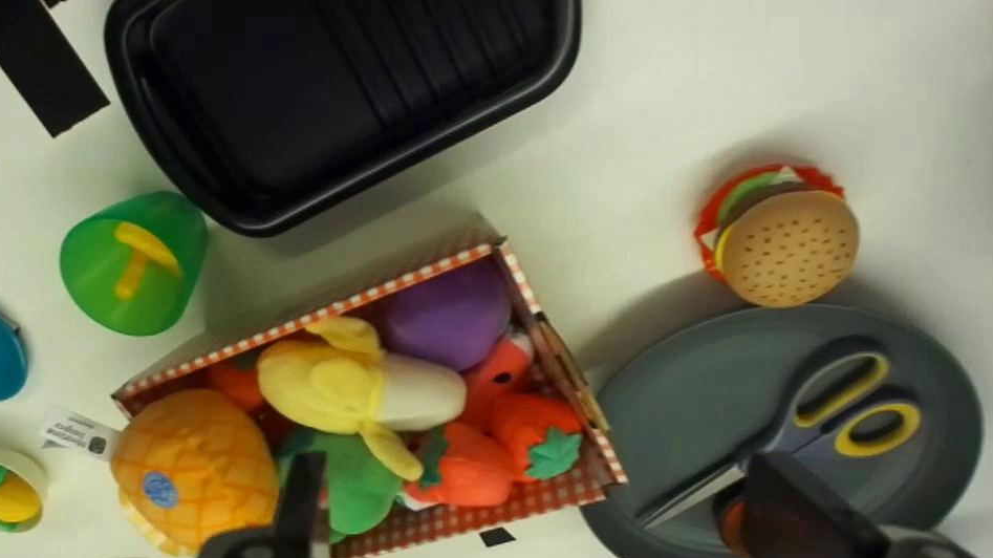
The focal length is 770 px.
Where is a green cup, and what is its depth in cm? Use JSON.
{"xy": [91, 276], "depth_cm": 46.1}
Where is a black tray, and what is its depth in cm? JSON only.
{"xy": [264, 95], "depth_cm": 45.6}
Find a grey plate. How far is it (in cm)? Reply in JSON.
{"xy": [673, 389], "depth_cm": 52.1}
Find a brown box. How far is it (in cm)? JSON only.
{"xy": [540, 498], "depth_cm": 47.5}
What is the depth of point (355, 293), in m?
0.427
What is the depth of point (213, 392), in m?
0.469
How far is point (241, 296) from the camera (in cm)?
54.0
